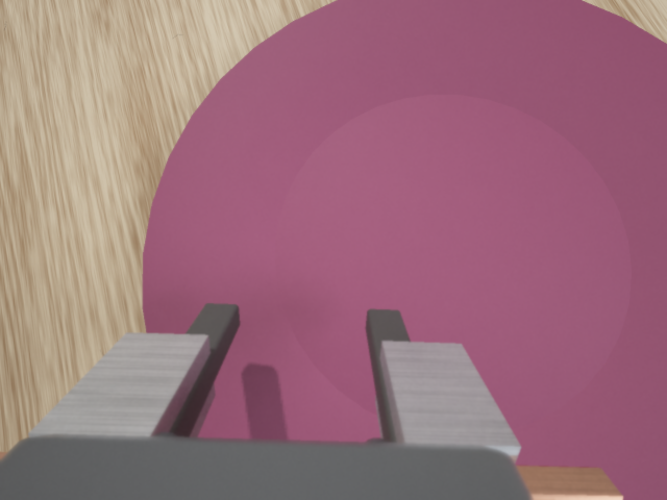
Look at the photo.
the plate at (434, 219) sideways correction	right 5.7 centimeters
fingertip move to the point at (312, 146)	right 0.1 centimeters, up 5.5 centimeters, forward 6.4 centimeters
gripper approach distance the plate at (434, 219)	4.0 centimeters
tool-frame move to the point at (53, 68)	left 14.8 centimeters, up 9.4 centimeters, forward 10.9 centimeters
lateral correction for the point at (412, 221)	right
remaining end effector advance to the point at (412, 221)	4.0 centimeters
